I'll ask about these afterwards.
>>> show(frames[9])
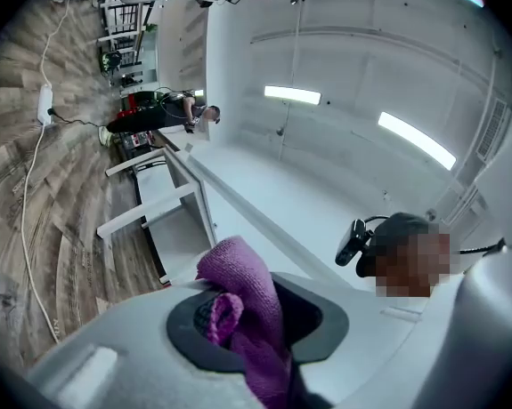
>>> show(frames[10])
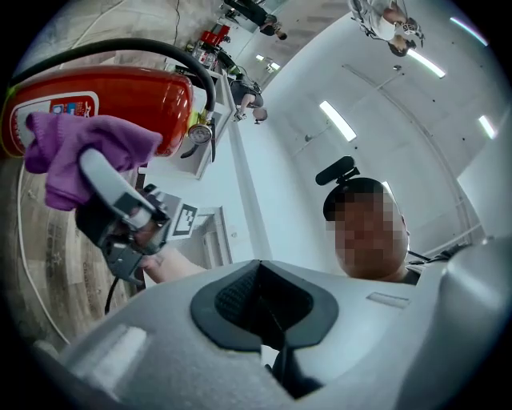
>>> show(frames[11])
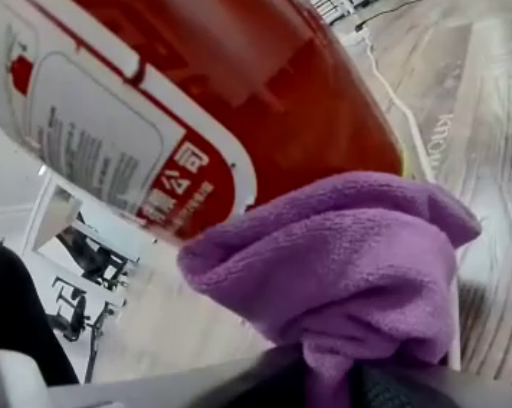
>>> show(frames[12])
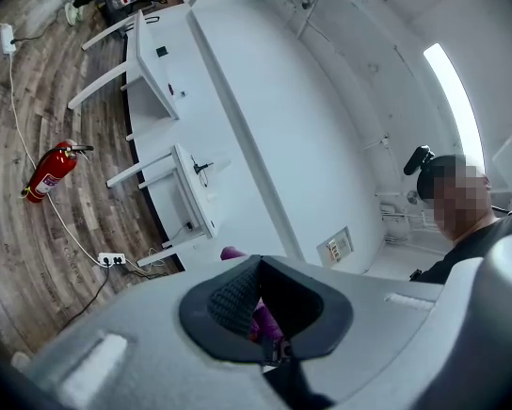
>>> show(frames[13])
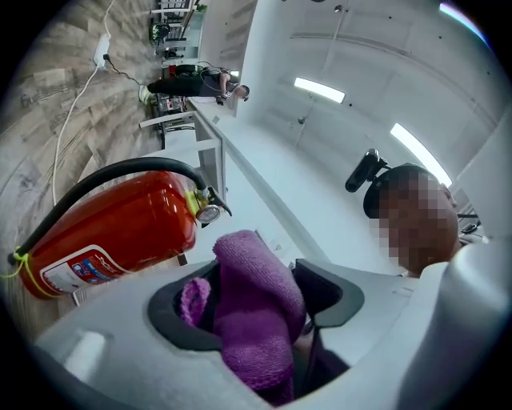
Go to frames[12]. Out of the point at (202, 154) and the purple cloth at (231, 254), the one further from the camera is the point at (202, 154).
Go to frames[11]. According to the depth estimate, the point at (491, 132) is 0.1 m from the camera.
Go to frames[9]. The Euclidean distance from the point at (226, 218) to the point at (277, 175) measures 1.3 m.
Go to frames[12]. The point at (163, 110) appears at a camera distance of 1.3 m.
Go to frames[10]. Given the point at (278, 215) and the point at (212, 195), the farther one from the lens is the point at (278, 215).
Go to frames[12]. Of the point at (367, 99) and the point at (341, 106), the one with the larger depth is the point at (341, 106).
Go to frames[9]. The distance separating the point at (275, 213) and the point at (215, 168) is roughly 1.5 m.
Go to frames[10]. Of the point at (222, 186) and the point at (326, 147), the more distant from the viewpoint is the point at (326, 147).
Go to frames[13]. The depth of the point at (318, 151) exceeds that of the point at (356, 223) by 0.8 m.
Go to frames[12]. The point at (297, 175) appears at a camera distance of 1.5 m.
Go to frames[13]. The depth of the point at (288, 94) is 2.4 m.
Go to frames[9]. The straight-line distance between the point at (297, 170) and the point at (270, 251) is 1.9 m.
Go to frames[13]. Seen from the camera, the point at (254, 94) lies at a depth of 2.7 m.
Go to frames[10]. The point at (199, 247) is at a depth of 1.0 m.
